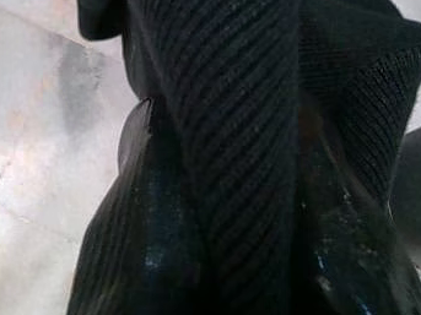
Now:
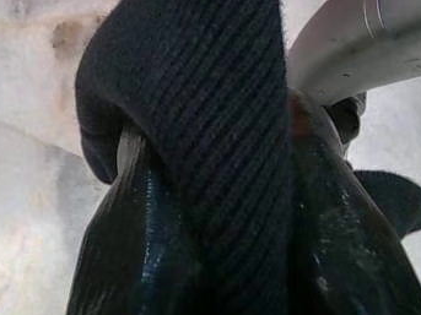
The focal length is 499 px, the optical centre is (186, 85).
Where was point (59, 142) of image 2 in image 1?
[62, 31]
